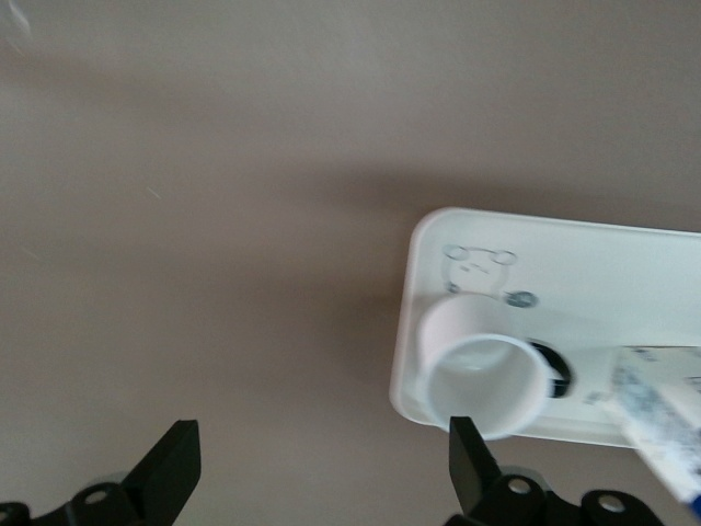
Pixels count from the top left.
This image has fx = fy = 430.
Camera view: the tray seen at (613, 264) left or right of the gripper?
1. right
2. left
1.
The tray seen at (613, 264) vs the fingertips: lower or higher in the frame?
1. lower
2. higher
2.
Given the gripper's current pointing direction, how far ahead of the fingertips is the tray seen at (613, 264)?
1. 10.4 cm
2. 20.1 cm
2.
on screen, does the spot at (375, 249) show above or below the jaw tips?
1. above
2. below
1.
